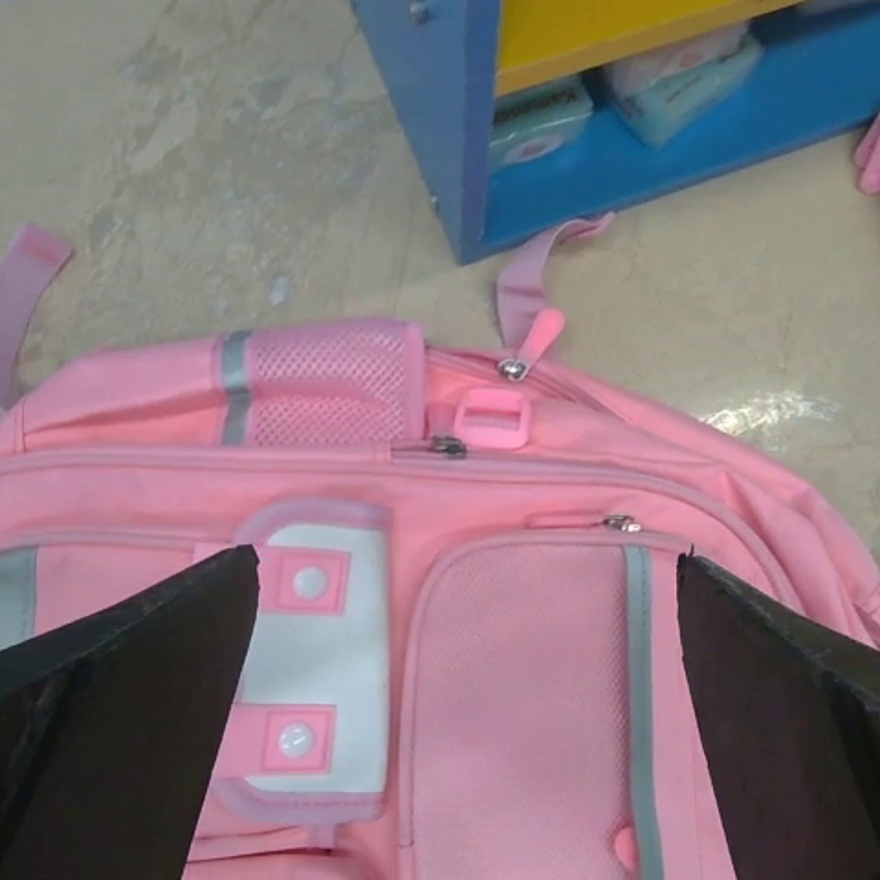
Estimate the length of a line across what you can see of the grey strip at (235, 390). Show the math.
True span ≈ 4.9 cm
Endpoints: (235, 332), (235, 444)
Apparent span = 444 - 332 = 112 px
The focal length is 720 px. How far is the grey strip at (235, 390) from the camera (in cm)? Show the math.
Distance from the camera = focal length × true span / apparent span = 720 × 4.9 / 112 = 31.5 cm
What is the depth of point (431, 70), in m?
0.26
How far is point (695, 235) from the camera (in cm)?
38.3
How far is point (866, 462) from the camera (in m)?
0.37
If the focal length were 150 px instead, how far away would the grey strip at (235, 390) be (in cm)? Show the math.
Distance from the camera = focal length × true span / apparent span = 150 × 4.9 / 112 = 6.6 cm
